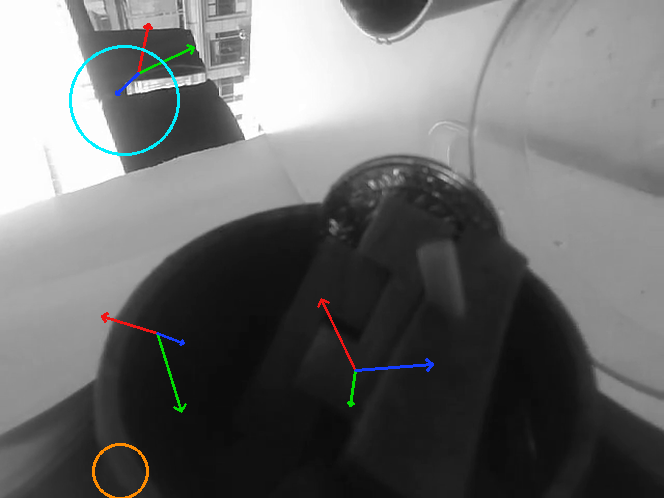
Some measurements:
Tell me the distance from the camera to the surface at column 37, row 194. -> 312 cm.
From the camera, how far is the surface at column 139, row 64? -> 139 cm.
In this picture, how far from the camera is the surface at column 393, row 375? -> 7 cm.
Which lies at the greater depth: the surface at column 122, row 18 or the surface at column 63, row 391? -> The surface at column 122, row 18.
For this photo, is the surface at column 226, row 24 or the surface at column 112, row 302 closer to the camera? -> The surface at column 112, row 302.
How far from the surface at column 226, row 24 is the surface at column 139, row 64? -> 197 cm.
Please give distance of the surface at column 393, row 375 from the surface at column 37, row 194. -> 353 cm.
